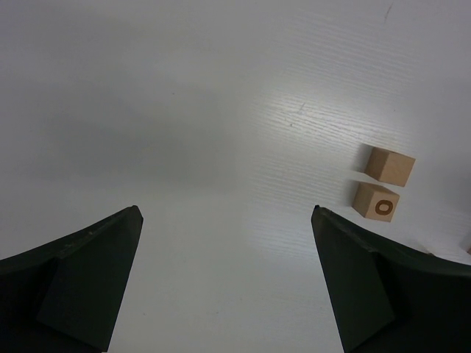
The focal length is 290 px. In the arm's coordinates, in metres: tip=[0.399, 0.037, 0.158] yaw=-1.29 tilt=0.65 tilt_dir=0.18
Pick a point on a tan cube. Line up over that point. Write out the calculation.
Tan cube: at (375, 202)
Where the gripper would land: (220, 162)
Error right in the picture: about 0.153 m
Error up in the picture: about -0.039 m
Picture right, in the arm's axes = (cos(yaw), sin(yaw)) = (cos(-1.29), sin(-1.29)) = (0.277, -0.961)
Picture up, in the arm's axes = (-sin(yaw), cos(yaw)) = (0.961, 0.277)
Move = error right * picture right + error up * picture up = 0.153 * (0.277, -0.961) + (-0.039) * (0.961, 0.277) = (0.005, -0.158) m
Goal = tip + move = (0.399, 0.037) + (0.005, -0.158) = (0.404, -0.121) m
Length of the move = sqrt(0.005^2 + (-0.158)^2) = 0.158 m
Lined up before the move (within 0.02 m)? 0.158 >= 0.02, so no
